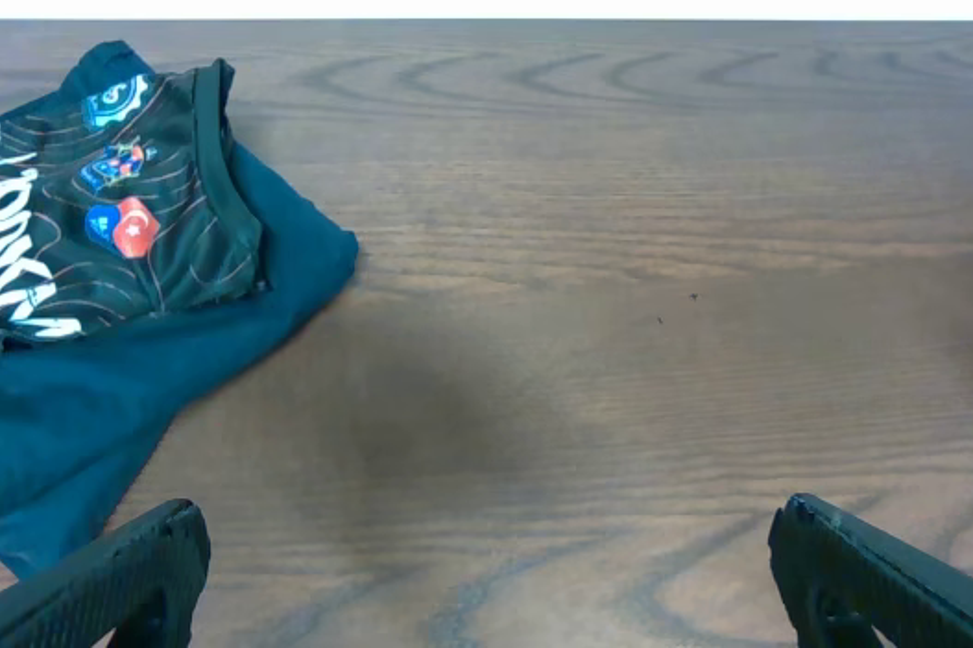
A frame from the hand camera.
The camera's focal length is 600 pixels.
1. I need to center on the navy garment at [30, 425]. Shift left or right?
left
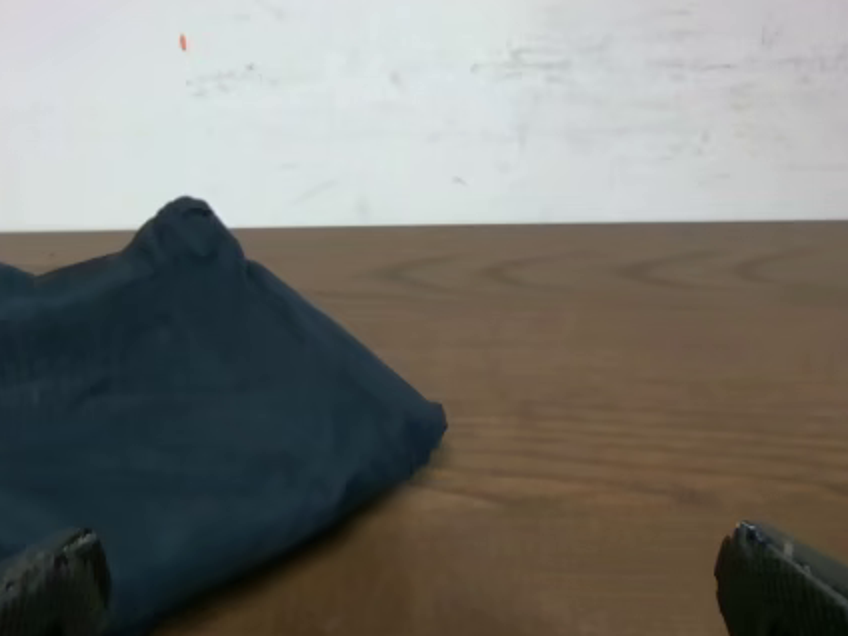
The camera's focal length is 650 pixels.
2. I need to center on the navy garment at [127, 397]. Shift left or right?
left
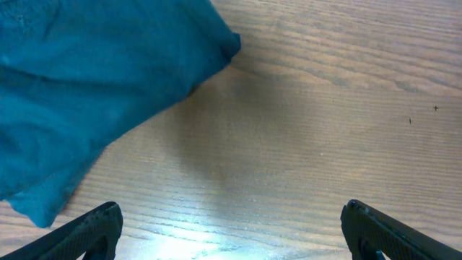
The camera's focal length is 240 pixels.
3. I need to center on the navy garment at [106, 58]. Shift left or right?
left
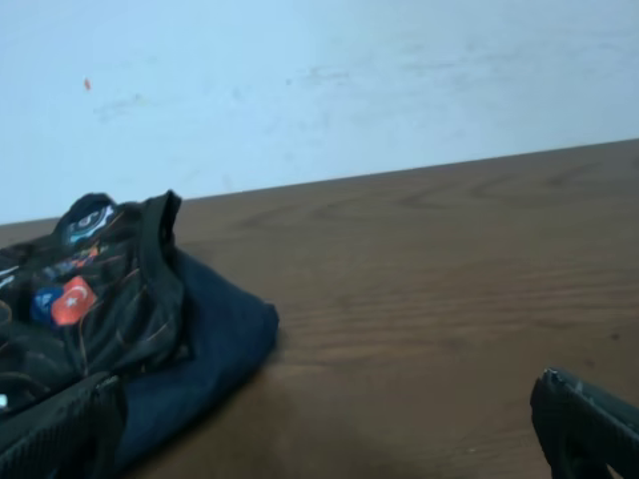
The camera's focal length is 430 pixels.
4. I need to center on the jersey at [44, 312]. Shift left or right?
left
